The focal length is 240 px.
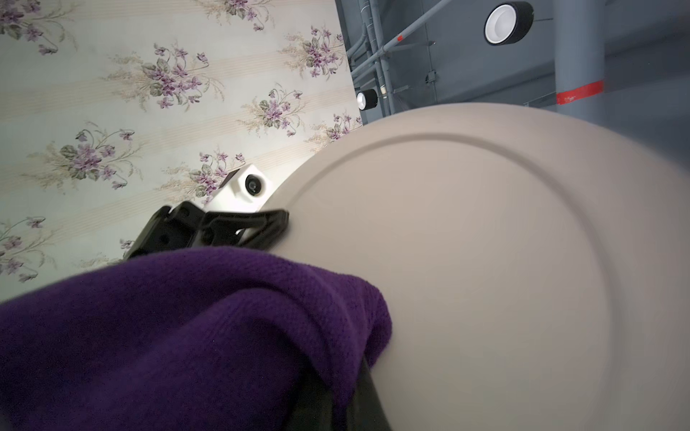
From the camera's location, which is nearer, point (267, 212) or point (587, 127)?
point (587, 127)

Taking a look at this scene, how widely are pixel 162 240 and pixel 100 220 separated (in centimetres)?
47.4

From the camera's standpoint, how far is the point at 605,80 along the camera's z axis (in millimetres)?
1152

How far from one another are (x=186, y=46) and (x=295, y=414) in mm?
684

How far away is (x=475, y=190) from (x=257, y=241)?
0.438 feet

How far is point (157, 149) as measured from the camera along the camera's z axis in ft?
1.72

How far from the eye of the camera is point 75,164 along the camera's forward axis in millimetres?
465

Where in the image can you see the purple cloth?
[186, 336]

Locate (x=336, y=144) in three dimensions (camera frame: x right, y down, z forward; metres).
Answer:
(-0.004, -0.050, 0.190)

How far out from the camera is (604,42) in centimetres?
111.5

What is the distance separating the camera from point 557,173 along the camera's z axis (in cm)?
9.9

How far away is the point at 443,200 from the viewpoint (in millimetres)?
118

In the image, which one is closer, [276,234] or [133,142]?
[276,234]

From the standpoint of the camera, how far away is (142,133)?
508mm

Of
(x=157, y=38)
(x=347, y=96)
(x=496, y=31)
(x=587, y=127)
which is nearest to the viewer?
(x=587, y=127)

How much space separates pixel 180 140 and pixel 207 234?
1.531 ft

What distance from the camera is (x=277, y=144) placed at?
2.104 feet

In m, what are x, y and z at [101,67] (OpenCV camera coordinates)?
(-0.462, -0.263, 0.466)
